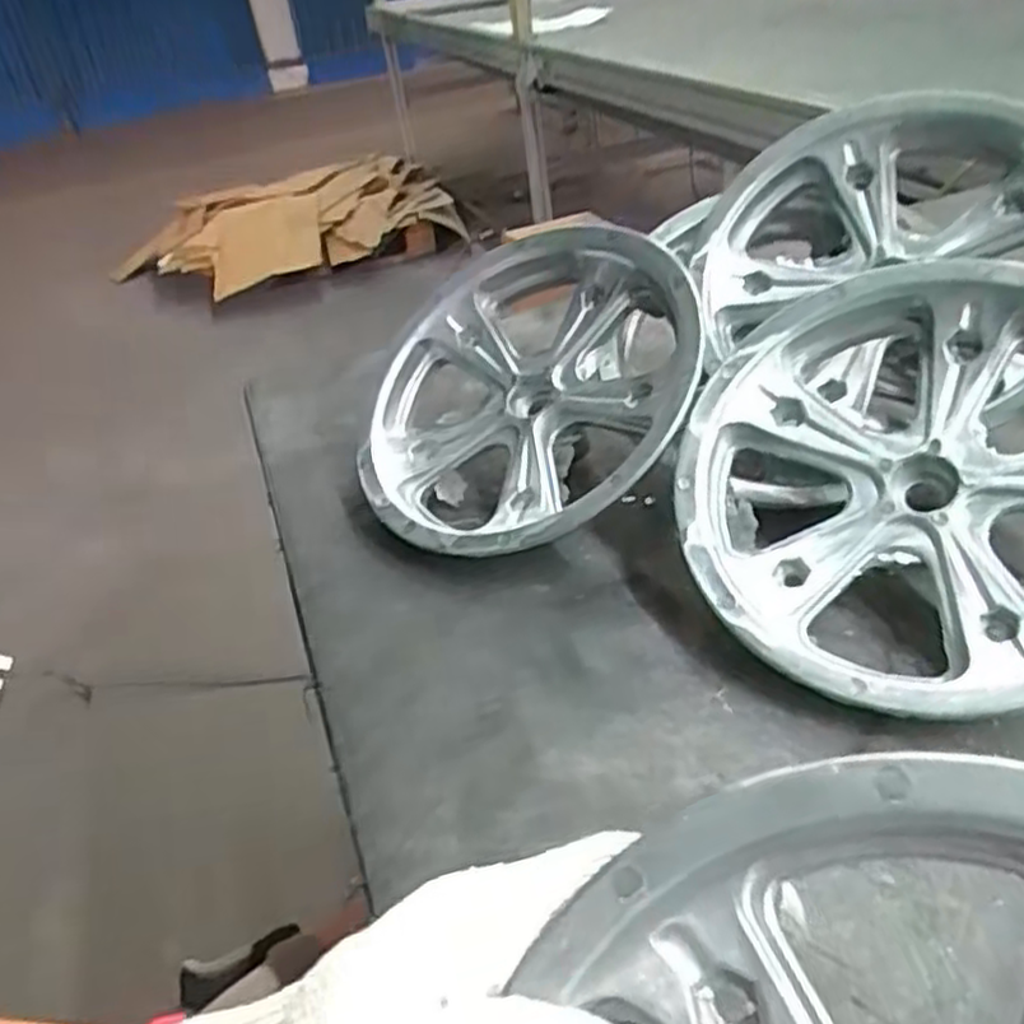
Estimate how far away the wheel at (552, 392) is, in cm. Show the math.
Edge pixels: (379, 387), (698, 385)
Actual size ~ 18.0 cm
Apparent size = sqrt((698 - 379)**2 + (387 - 385)**2) = 319 px
Focal length ~ 900 px
Depth = focal length * actual size / apparent size = 900 * 18.0 / 319 = 50.8 cm
